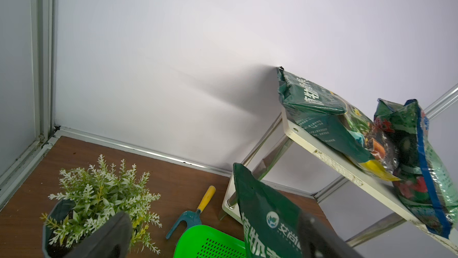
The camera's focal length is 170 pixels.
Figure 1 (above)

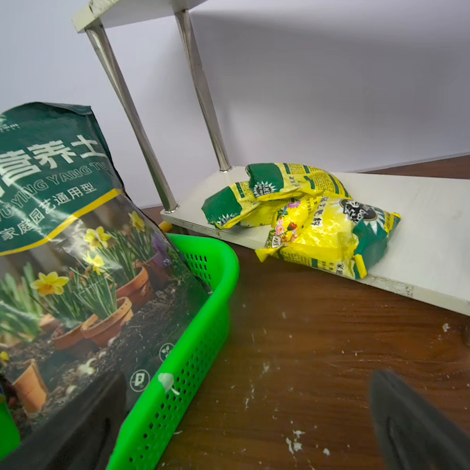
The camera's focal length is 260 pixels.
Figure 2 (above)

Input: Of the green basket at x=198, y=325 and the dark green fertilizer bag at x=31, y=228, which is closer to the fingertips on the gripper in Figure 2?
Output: The green basket
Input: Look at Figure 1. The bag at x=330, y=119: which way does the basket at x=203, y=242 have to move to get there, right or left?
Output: Right
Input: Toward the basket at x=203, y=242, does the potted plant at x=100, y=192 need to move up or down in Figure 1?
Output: Down
